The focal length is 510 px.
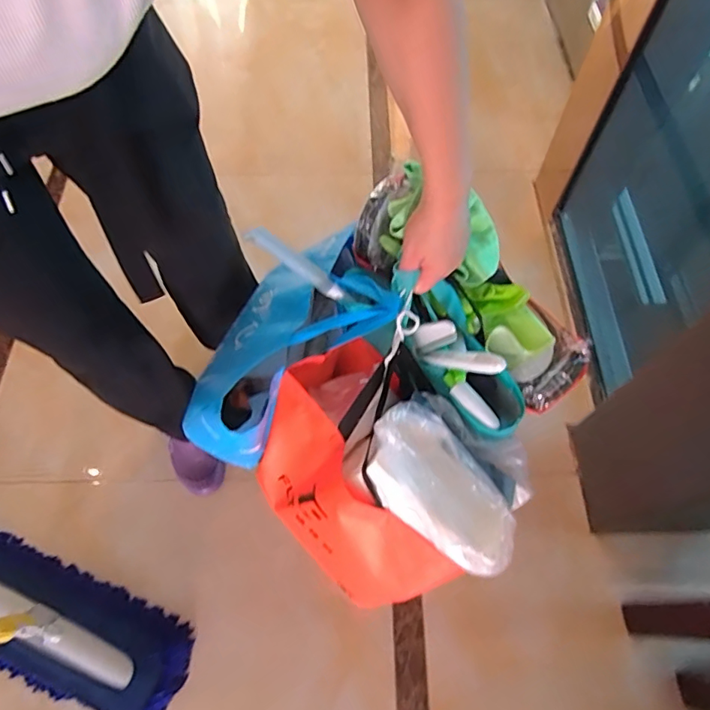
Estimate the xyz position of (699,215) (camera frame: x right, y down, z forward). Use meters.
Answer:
(0.852, -0.344, 1.248)

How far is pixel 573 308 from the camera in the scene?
1.092 meters

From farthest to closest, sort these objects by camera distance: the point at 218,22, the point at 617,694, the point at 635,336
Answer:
the point at 218,22 > the point at 635,336 > the point at 617,694

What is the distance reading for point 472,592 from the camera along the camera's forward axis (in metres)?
0.854

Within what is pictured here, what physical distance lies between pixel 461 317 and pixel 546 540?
51.8 centimetres

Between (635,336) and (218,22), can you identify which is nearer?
(635,336)

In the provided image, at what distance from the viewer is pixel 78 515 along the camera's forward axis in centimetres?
92.7

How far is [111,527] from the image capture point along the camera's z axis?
2.992 ft

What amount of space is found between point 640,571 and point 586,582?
0.297 ft

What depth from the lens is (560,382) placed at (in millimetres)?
634

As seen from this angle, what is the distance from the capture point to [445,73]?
39.2cm

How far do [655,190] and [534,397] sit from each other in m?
0.928

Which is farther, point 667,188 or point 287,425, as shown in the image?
point 667,188

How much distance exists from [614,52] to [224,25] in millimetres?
1109

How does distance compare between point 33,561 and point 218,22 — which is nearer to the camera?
point 33,561

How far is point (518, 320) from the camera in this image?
2.182ft

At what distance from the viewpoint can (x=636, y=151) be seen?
4.236 feet

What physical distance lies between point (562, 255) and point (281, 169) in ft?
2.633

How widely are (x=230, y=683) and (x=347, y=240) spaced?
713 mm

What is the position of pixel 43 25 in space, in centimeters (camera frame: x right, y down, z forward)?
(-13.2, -14.0, 21.5)

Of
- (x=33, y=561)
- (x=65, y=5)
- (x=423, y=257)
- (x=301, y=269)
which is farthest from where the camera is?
(x=33, y=561)

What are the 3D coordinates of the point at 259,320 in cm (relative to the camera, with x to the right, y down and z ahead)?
(-14.5, -5.2, 76.4)

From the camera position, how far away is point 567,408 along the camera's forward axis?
3.359ft
